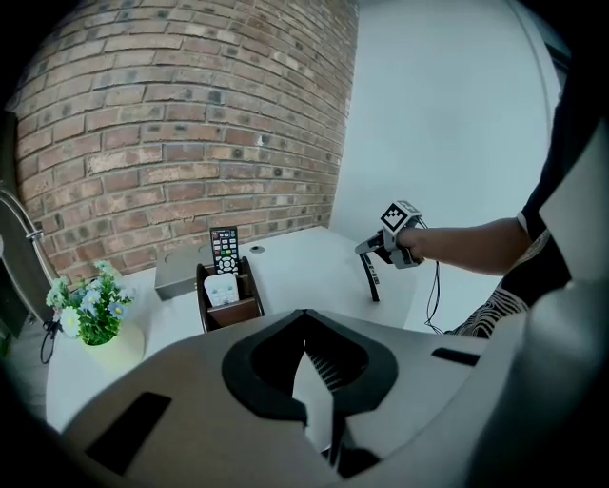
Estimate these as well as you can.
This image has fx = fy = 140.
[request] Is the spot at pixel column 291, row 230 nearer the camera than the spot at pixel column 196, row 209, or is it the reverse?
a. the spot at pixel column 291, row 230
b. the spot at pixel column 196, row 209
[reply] b
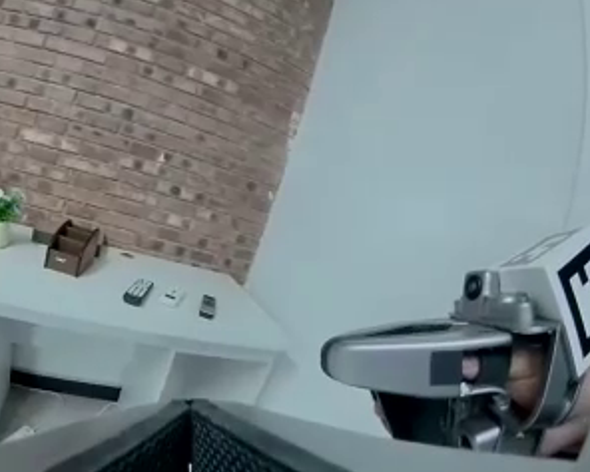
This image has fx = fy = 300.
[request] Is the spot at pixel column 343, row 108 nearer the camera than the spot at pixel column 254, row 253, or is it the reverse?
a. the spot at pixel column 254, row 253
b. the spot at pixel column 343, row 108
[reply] b
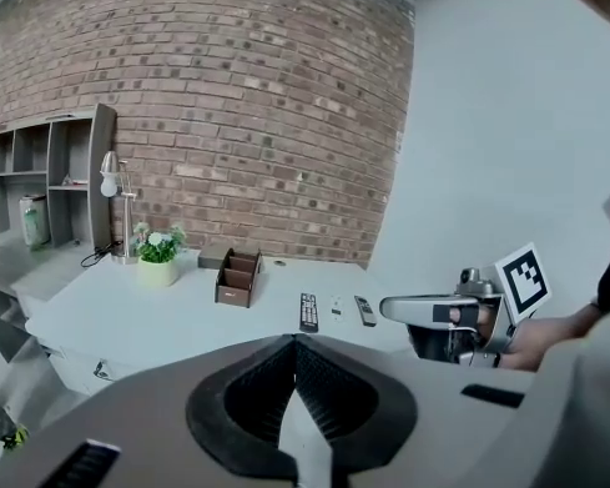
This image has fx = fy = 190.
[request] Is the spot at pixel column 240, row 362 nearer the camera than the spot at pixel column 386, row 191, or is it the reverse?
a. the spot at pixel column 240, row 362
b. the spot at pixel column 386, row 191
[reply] a
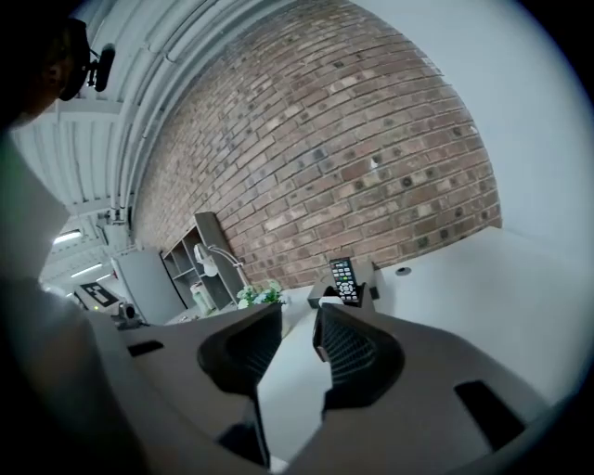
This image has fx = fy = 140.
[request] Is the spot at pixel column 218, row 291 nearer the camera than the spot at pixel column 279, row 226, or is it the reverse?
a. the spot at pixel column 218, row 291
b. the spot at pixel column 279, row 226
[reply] b
